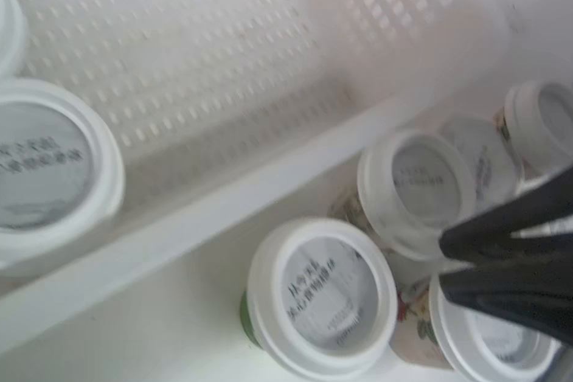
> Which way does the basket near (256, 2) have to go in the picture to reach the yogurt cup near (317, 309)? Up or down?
down
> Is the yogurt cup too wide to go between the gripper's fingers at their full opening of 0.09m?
no
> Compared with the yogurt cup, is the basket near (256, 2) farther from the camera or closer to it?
farther
